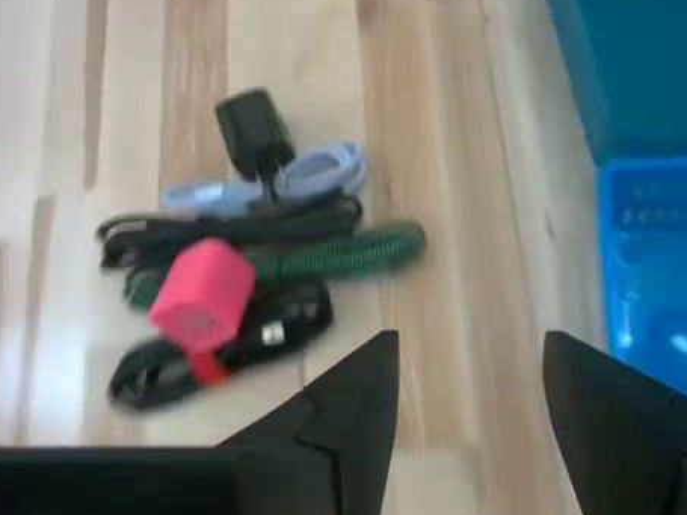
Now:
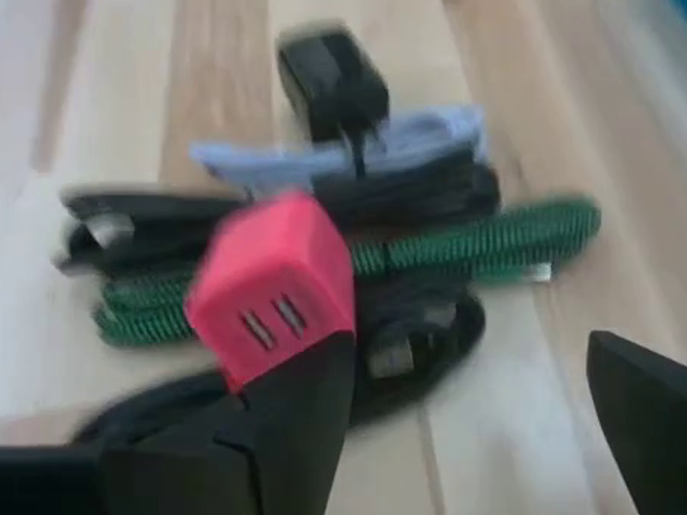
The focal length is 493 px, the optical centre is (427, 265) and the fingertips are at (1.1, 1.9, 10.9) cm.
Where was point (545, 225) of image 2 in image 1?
[383, 245]
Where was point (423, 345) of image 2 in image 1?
[291, 328]
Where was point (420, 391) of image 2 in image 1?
[293, 352]
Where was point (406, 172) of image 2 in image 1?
[298, 205]
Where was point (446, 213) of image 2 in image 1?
[321, 233]
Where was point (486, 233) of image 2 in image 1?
[344, 253]
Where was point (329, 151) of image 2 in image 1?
[252, 188]
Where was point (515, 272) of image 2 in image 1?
[364, 274]
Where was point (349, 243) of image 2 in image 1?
[255, 260]
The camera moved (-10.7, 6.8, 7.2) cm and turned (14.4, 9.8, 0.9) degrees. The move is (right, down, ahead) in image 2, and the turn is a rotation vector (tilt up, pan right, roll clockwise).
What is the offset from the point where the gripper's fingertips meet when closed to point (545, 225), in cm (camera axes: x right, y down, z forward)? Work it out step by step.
In image 1: (383, 245)
Lens distortion: small
With the camera's turn undone = (383, 245) rotated by (-14.4, -9.8, -0.9) degrees = (294, 374)
Parallax in x = 294 - 545 = -251 px
Pixels from centre = 294 - 427 = -133 px
Depth = (focal length × move right - pixels from centre × move ahead) / parallax = (493 × (-10.7) - (-133) × 7.2) / (-251) = (-5275.1 - (-957.6)) / (-251) = -4317.5 / (-251) = 17.2 cm
Right of the camera = (x - centre x) × depth / focal length = (545 - 427) × 17.2 / 493 = 4.1 cm
Down from the camera = (y - centre y) × depth / focal length = (225 - 265) × 17.2 / 493 = -1.4 cm
Offset = (right, down, depth) - fingertips = (4.1, -1.4, 17.2) - (1.1, 1.9, 10.9) = (3.0, -3.3, 6.3) cm
Between the fingers? no
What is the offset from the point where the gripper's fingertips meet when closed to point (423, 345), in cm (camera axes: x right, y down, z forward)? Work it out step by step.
In image 1: (291, 328)
Lens distortion: small
With the camera's turn undone = (291, 328) rotated by (-14.4, -9.8, -0.9) degrees = (183, 474)
Parallax in x = 183 - 423 = -240 px
Pixels from centre = 183 - 427 = -244 px
Depth = (focal length × move right - pixels from centre × move ahead) / parallax = (493 × (-10.7) - (-244) × 7.2) / (-240) = (-5275.1 - (-1756.8)) / (-240) = -3518.3 / (-240) = 14.7 cm
Right of the camera = (x - centre x) × depth / focal length = (423 - 427) × 14.7 / 493 = -0.1 cm
Down from the camera = (y - centre y) × depth / focal length = (345 - 265) × 14.7 / 493 = 2.4 cm
Offset = (right, down, depth) - fingertips = (-0.1, 2.4, 14.7) - (1.1, 1.9, 10.9) = (-1.2, 0.5, 3.8) cm
Between the fingers? no
